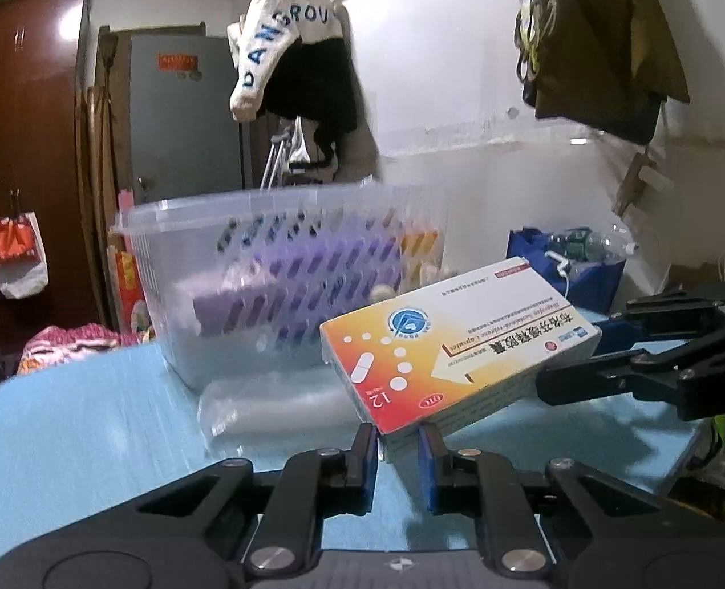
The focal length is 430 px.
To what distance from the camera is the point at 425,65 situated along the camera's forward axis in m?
1.159

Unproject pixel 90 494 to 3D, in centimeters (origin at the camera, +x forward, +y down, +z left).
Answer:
(16.7, 9.7, 14.3)

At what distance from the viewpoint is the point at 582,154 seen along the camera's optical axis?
2.635ft

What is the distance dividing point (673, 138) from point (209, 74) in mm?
2724

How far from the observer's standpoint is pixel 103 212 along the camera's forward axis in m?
2.268

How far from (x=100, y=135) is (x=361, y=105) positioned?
185.1 cm

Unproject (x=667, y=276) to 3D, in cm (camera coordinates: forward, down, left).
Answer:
(66.4, -4.8, -58.1)

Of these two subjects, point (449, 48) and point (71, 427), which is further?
point (449, 48)

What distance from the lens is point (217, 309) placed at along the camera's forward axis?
261 mm

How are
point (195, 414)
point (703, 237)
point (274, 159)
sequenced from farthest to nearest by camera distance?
point (274, 159) > point (703, 237) > point (195, 414)

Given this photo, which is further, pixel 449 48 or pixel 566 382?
pixel 449 48

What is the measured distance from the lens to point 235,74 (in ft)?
8.405

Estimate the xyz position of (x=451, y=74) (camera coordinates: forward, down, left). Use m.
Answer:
(1.081, -0.633, -0.239)

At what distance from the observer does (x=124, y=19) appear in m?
2.173

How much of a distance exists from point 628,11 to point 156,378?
2.713 ft

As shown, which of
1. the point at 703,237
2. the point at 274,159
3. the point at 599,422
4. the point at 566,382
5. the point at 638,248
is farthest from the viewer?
the point at 274,159

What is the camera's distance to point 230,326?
27.0 cm

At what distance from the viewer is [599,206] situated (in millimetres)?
793

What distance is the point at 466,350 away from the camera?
0.185 meters

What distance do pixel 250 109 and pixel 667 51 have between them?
1.167 metres

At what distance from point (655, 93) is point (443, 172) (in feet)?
2.317

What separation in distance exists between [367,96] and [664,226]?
3.633 feet
